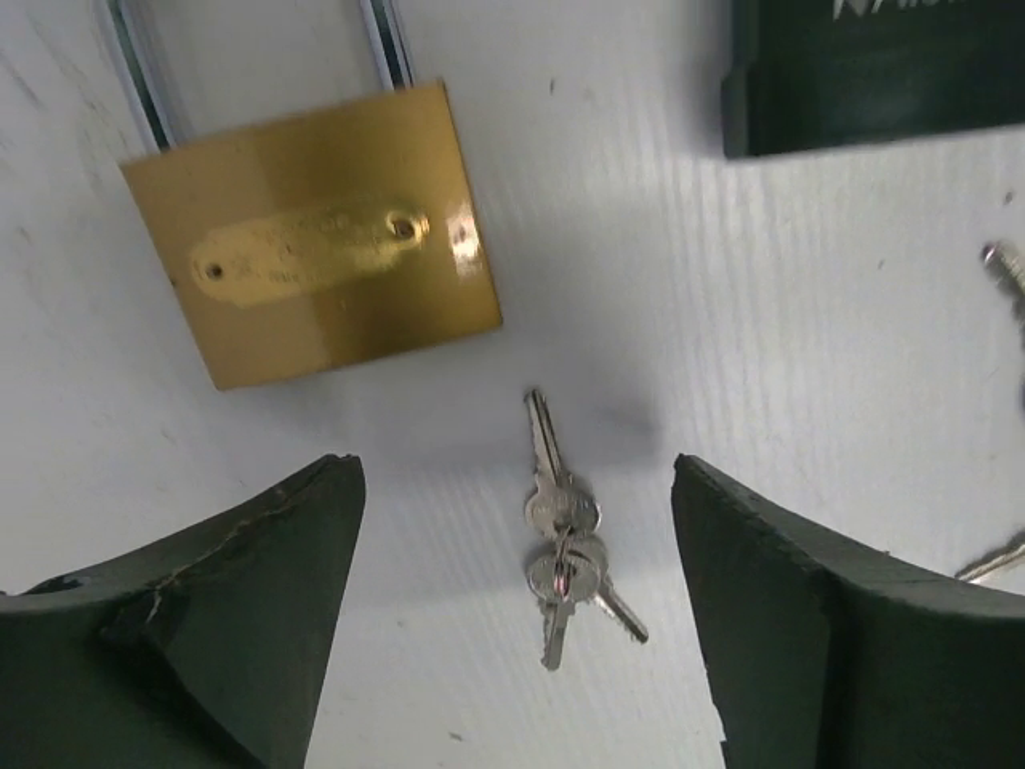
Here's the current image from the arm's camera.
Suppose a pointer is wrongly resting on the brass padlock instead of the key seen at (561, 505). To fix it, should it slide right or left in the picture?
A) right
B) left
A
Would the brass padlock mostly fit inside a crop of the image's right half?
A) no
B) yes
A
